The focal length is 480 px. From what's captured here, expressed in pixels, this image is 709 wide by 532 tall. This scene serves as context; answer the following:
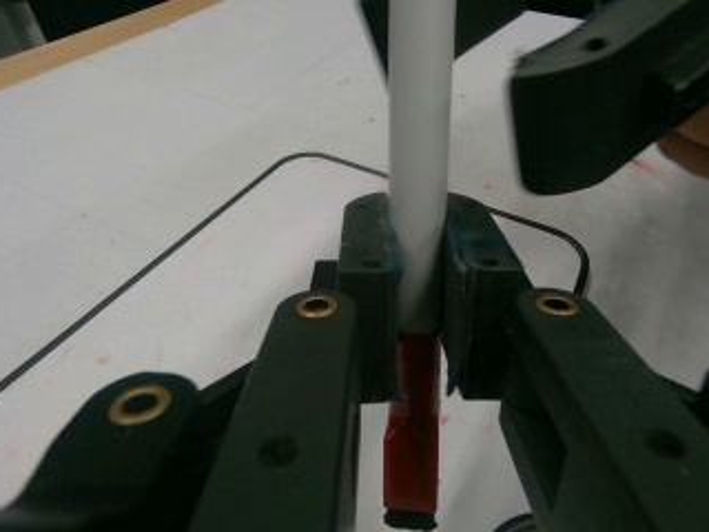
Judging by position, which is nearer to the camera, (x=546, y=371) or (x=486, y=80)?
(x=546, y=371)

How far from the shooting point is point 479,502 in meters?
0.134

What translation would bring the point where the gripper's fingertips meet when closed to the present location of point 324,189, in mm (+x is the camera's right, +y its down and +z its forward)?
(-26, -33, 133)

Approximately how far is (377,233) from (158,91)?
29.2 cm

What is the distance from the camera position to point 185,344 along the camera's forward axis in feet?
0.576

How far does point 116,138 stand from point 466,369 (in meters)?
0.270

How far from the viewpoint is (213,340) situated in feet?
0.580

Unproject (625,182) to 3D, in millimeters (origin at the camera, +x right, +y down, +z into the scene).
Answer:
(145, -44, 247)

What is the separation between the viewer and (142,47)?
1.240ft

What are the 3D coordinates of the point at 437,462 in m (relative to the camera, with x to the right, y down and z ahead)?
(0.017, 0.040, 0.097)

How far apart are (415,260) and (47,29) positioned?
1.751 meters

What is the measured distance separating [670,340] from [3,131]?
1.176 feet

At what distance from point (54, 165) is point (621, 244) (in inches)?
11.40

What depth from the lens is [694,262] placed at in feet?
0.669

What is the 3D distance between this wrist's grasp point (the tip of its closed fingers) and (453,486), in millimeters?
77

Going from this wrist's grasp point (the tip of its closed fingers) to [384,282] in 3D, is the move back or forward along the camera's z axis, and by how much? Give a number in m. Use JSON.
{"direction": "back", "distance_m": 0.029}

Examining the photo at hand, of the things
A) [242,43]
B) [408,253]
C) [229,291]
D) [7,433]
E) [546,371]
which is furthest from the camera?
[242,43]

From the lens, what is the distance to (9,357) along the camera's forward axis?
0.584 feet

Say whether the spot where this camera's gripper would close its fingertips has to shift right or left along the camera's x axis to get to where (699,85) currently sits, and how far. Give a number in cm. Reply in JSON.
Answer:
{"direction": "right", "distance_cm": 3.6}

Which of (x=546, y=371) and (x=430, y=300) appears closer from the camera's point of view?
(x=546, y=371)

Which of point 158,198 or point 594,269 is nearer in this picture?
point 594,269

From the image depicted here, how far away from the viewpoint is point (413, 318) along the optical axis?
97 millimetres

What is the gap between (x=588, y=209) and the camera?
231mm

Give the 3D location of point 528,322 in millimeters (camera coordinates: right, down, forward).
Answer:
(26, 8, 69)

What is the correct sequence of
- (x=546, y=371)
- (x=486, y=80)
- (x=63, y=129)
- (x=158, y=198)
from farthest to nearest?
1. (x=486, y=80)
2. (x=63, y=129)
3. (x=158, y=198)
4. (x=546, y=371)

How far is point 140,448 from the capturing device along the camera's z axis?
0.175 ft

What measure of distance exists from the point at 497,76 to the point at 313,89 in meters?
0.132
